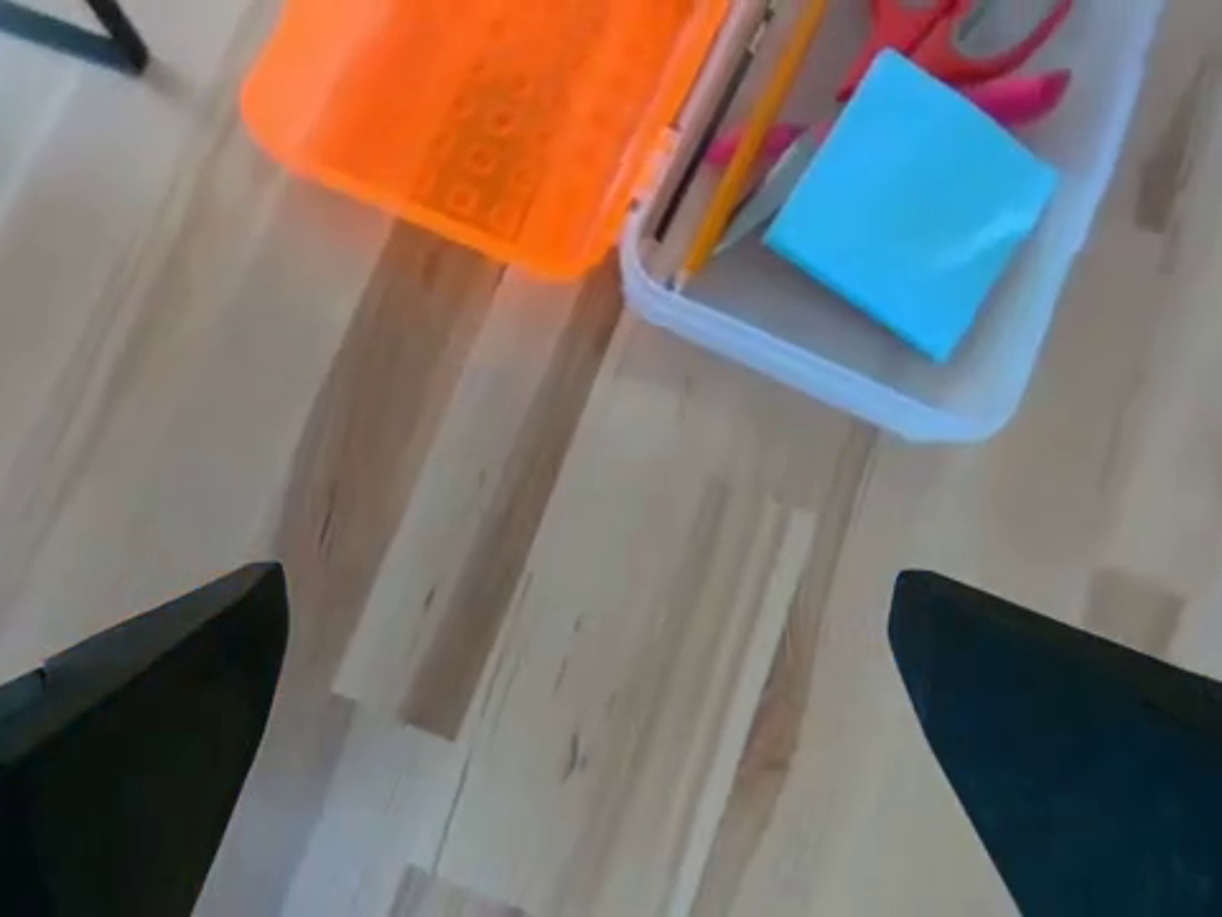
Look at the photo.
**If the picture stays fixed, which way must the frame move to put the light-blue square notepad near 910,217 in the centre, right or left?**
Right

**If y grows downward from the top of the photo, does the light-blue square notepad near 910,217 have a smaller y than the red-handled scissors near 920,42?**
No

